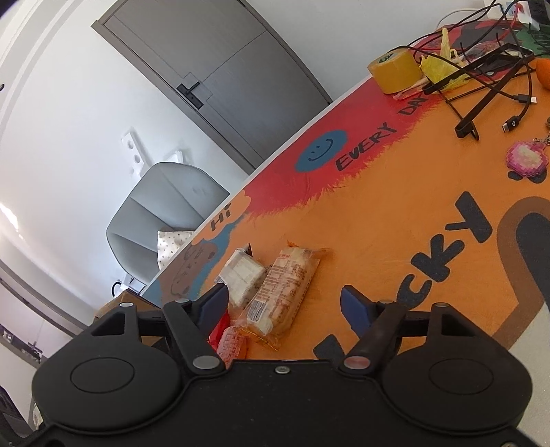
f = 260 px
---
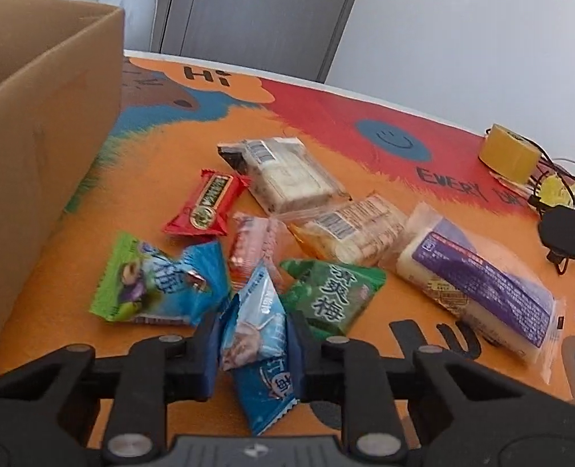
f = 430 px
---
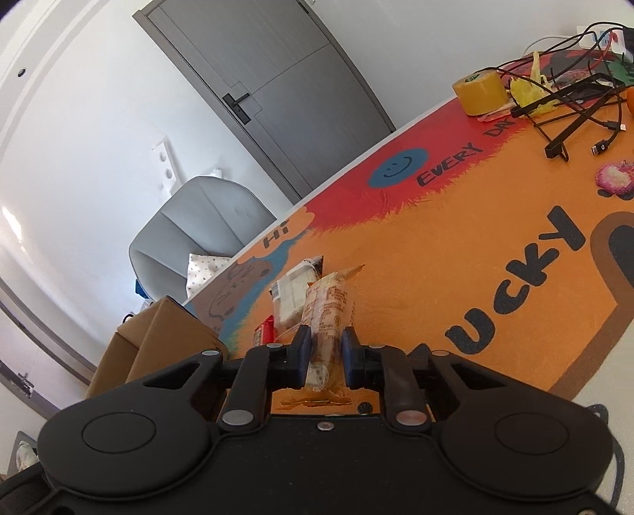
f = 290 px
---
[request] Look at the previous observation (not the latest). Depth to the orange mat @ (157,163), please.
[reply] Maybe 27.6 cm.
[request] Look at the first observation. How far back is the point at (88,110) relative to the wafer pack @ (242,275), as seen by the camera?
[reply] 107.5 cm, approximately.
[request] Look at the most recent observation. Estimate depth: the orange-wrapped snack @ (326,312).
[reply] About 14.7 cm from the camera.
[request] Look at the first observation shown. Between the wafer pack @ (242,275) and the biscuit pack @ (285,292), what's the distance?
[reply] About 6.6 cm.
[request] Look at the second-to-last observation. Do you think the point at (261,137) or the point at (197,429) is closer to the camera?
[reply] Pretty sure it's the point at (197,429).
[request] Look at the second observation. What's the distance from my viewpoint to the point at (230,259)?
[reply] Its depth is about 20.2 cm.
